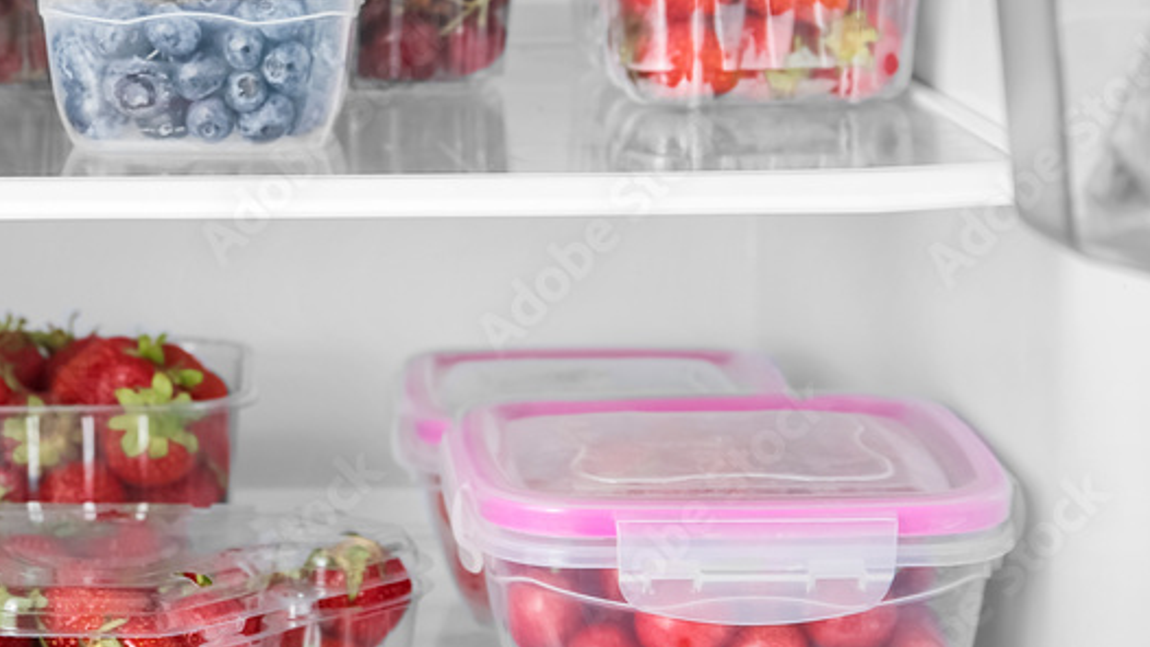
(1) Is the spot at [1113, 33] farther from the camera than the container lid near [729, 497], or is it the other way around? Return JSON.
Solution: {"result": "container lid near [729, 497]"}
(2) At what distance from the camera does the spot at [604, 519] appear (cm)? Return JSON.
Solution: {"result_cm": 91.1}
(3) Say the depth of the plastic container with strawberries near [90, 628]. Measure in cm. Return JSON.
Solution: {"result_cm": 91.9}
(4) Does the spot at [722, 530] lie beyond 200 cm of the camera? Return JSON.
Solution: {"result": false}
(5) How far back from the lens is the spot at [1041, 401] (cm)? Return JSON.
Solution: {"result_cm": 92.4}
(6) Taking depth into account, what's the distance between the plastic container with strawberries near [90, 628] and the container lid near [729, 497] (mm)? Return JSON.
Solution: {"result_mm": 179}
